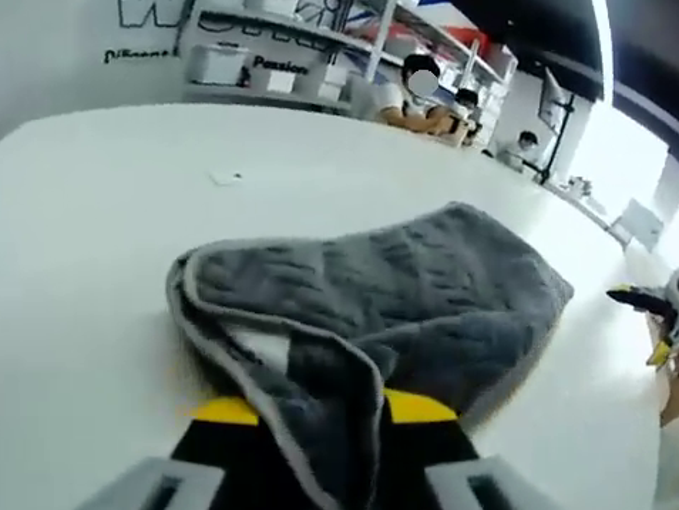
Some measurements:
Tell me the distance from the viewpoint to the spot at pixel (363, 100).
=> approx. 1.762m
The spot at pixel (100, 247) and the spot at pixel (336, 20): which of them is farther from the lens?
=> the spot at pixel (336, 20)
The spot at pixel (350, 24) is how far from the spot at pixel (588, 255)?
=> approx. 2.939m
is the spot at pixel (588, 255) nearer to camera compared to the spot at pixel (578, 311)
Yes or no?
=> no
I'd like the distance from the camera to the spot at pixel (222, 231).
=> approx. 0.249m
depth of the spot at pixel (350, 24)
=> approx. 2.346m
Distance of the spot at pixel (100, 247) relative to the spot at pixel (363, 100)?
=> approx. 1.899m
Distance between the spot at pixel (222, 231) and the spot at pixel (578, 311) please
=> approx. 0.456m
